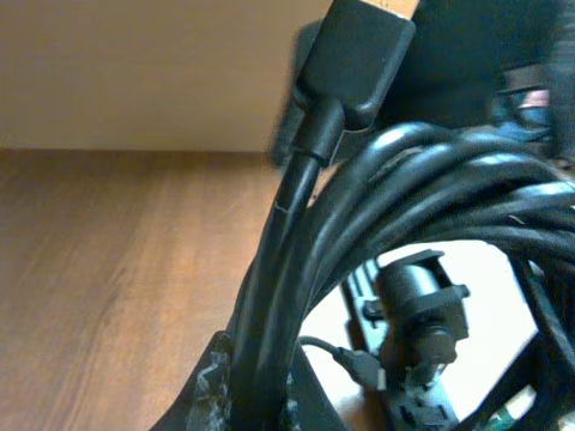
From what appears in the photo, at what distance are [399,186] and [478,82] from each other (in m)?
0.119

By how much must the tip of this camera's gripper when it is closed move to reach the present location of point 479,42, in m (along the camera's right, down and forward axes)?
(0.085, -0.104, 0.066)

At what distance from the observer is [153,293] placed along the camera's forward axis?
52.9 centimetres

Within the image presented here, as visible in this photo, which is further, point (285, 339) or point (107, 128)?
point (107, 128)

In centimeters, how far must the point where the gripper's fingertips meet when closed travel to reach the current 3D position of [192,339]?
41.6

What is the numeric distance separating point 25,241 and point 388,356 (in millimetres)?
559

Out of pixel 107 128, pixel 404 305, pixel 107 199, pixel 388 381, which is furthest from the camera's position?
pixel 107 128

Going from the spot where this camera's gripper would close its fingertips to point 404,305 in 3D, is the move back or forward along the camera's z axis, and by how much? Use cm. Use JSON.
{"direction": "forward", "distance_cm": 25.9}

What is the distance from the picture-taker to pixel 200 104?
818 millimetres

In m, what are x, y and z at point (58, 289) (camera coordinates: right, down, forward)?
(-0.320, 0.103, 0.518)

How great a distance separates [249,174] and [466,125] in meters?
0.655

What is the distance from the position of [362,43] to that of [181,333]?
18.27 inches

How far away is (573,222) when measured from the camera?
9.2 cm

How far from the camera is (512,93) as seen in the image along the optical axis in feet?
0.540

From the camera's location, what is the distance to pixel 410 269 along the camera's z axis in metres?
0.375

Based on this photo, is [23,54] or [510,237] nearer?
[510,237]

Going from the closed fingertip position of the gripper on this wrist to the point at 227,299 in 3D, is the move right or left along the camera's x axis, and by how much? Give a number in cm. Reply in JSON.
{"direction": "left", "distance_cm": 7.7}

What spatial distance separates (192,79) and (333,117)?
778 mm

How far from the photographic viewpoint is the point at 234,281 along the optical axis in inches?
22.08

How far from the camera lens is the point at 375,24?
0.085 m

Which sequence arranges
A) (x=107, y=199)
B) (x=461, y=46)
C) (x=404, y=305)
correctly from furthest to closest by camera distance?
1. (x=107, y=199)
2. (x=404, y=305)
3. (x=461, y=46)

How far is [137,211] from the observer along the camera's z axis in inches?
26.56

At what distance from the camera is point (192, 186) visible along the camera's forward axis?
754 mm

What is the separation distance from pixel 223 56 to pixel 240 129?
0.159 metres

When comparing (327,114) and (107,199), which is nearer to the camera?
(327,114)

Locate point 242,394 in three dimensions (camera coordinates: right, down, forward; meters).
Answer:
(-0.008, 0.030, 0.065)

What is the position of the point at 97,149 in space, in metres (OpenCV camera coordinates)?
(-0.428, -0.150, 0.848)
